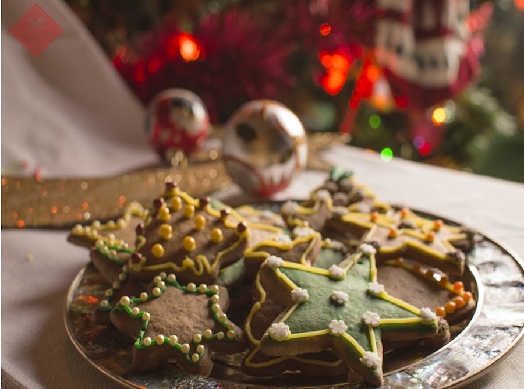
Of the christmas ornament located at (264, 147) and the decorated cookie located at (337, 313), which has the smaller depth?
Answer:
the decorated cookie
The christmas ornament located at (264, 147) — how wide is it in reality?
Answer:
6.7 centimetres
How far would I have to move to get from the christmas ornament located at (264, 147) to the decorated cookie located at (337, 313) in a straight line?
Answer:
18.9 centimetres
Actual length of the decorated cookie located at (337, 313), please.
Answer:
8.9 centimetres
